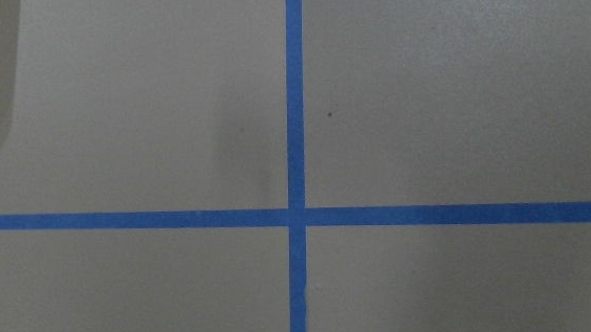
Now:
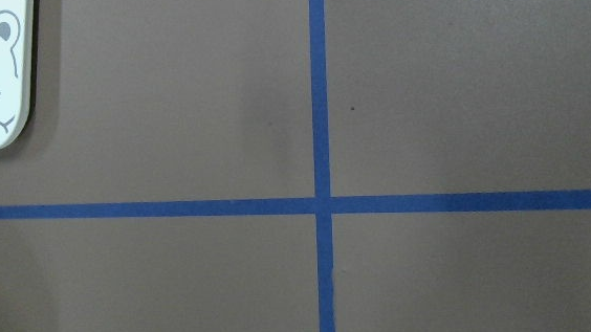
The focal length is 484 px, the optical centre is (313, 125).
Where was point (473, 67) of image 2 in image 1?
[456, 73]
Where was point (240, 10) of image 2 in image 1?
[213, 10]
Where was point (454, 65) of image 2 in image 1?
[436, 70]
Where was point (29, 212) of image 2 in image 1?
out of view
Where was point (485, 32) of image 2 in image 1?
[469, 37]
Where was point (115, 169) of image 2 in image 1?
[72, 177]
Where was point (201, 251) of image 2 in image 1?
[163, 267]
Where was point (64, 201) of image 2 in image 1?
[14, 212]
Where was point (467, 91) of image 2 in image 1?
[450, 98]
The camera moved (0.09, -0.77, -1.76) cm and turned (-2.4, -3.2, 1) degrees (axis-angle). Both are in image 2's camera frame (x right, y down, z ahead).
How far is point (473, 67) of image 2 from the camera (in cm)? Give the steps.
Match in image 1: (456, 73)
Lens distortion: small
With the camera's turn undone = (456, 73) rotated by (2.4, 3.2, -1) degrees = (486, 48)
Parallax in y = 48 − 67 = -19 px
Pixels from centre = 48 − 125 = -77 px
Depth = (focal length × move down − pixels from centre × move ahead) ÷ parallax = (484 × (-0.77) − (-77) × (-1.76)) ÷ (-19) = (-372.68 − 135.52) ÷ (-19) = -508.2 ÷ (-19) = 26.7 cm
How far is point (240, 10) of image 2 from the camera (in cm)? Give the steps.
Match in image 1: (213, 10)
Lens distortion: small
With the camera's turn undone = (213, 10) rotated by (2.4, 3.2, -1) degrees = (238, -9)
Parallax in y = -9 − 10 = -19 px
Pixels from centre = -9 − 125 = -134 px
Depth = (focal length × move down − pixels from centre × move ahead) ÷ parallax = (484 × (-0.77) − (-134) × (-1.76)) ÷ (-19) = (-372.68 − 235.84) ÷ (-19) = -608.52 ÷ (-19) = 32.0 cm
